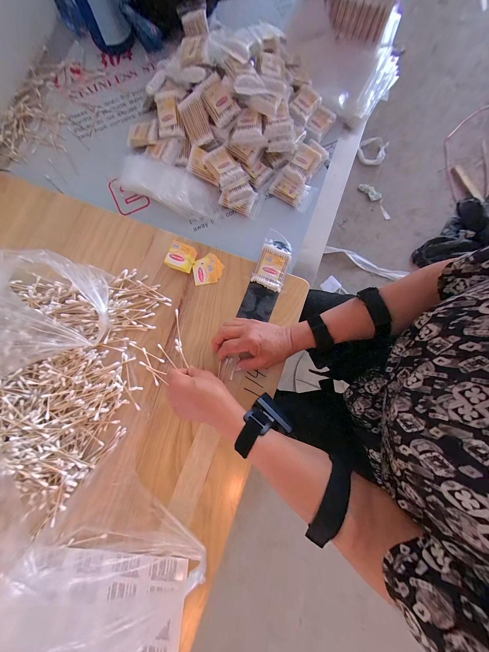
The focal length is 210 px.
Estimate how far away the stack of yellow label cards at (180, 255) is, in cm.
40.2
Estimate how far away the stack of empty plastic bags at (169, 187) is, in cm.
46.6
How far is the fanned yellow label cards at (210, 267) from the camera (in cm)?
41.4
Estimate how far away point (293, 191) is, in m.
0.46
